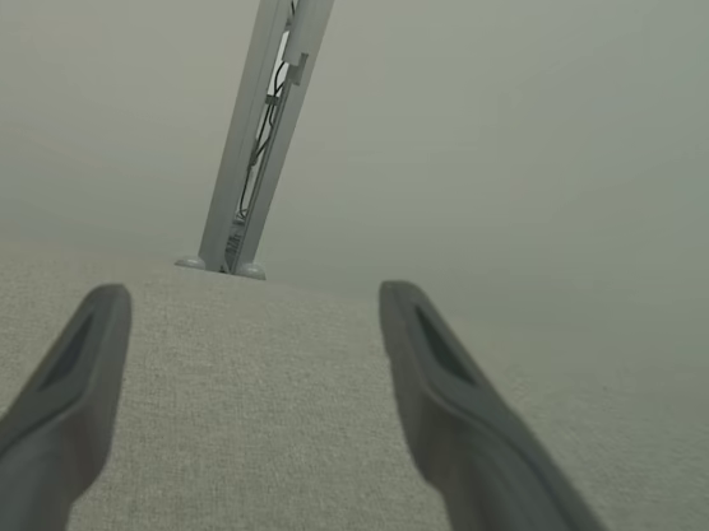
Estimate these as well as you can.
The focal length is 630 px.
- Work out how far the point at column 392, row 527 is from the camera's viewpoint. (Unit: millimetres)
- 275 millimetres
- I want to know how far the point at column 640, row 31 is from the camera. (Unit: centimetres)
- 75.5 centimetres
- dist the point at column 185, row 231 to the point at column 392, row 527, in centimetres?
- 51.9 centimetres
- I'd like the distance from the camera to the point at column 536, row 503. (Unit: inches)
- 2.8 inches
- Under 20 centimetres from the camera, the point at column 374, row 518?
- No
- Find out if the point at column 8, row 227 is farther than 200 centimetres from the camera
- No
